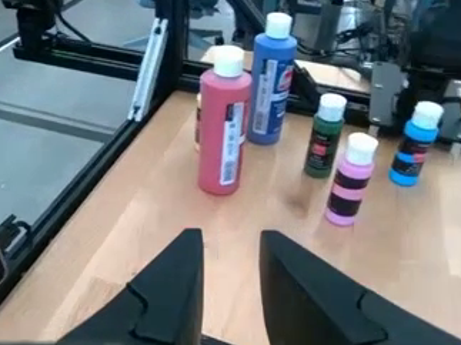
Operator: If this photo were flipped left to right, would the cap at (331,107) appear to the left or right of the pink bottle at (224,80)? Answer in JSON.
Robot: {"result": "left"}
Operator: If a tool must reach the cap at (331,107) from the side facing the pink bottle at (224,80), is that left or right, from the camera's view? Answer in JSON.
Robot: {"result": "left"}
